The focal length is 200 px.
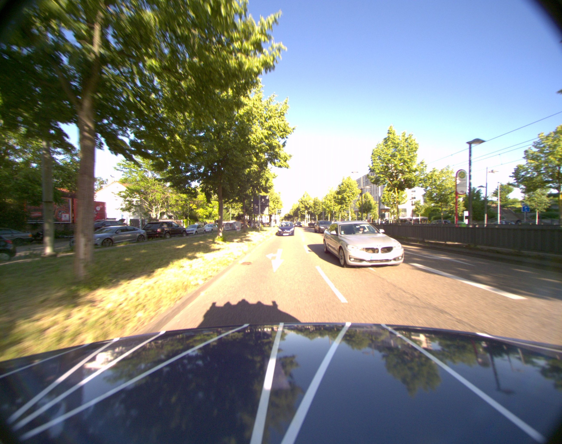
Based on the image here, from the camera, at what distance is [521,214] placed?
40.7 meters

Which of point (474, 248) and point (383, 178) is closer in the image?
point (474, 248)

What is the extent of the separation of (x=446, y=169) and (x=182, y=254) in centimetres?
2972

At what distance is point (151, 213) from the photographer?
36.9 m

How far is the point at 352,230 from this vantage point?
9125 mm

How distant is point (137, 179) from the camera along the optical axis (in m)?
32.3

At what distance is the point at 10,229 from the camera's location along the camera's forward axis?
16.7 m

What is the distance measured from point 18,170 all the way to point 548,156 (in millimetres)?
39283

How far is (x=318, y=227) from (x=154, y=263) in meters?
19.3

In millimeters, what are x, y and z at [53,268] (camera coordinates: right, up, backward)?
(-7033, -1359, -6068)

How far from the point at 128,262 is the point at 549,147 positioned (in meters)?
25.5

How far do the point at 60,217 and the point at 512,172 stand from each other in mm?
42452

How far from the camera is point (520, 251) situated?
650 cm

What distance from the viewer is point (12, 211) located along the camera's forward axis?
16.7 m

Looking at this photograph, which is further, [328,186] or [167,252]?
[328,186]

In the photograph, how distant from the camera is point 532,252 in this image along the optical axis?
6.15m

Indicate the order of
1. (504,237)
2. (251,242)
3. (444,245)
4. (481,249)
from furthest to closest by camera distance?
(251,242)
(444,245)
(481,249)
(504,237)

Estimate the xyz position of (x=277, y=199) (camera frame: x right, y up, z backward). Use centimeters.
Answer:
(-95, 553, -4343)

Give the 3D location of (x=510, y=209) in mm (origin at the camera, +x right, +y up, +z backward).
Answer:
(52138, 3309, -45129)

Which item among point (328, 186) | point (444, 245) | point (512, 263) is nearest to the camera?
point (512, 263)

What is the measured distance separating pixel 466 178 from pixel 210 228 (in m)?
27.5

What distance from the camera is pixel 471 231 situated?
815 cm

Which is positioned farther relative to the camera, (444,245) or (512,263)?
(444,245)
